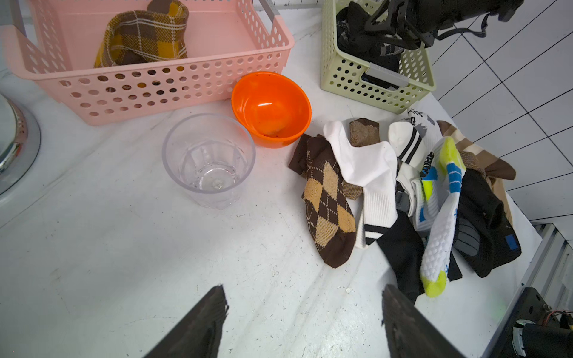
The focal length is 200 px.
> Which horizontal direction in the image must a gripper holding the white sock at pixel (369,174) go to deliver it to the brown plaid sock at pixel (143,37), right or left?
left
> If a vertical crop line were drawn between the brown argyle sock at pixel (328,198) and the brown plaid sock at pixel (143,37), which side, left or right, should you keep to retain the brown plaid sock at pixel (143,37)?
left
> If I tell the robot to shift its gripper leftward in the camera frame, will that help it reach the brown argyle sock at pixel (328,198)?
no
